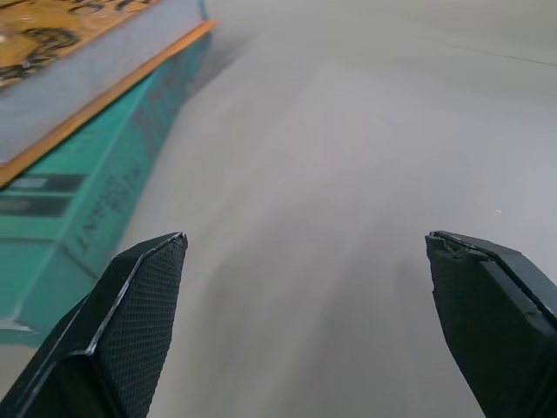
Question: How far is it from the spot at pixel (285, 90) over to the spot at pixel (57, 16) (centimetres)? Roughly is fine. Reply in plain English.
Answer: Best guess: 13 centimeters.

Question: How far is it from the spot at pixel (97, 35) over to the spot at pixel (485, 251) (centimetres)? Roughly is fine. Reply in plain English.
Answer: Best guess: 19 centimeters.

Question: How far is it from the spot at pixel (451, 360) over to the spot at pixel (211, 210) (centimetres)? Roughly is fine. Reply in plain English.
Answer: Best guess: 12 centimeters.

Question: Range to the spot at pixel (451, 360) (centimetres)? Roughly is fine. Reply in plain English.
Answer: The camera is 9 centimeters from the spot at pixel (451, 360).

